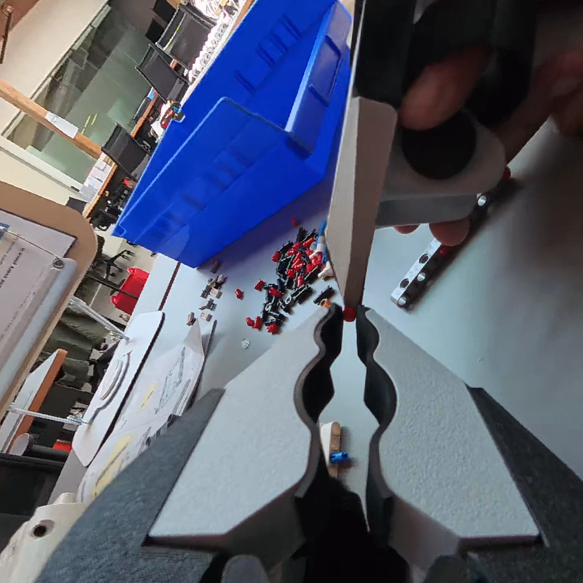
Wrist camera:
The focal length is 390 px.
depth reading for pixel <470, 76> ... 13.0 centimetres
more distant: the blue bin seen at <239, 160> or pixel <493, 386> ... the blue bin seen at <239, 160>
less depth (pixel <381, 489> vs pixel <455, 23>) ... pixel <381, 489>
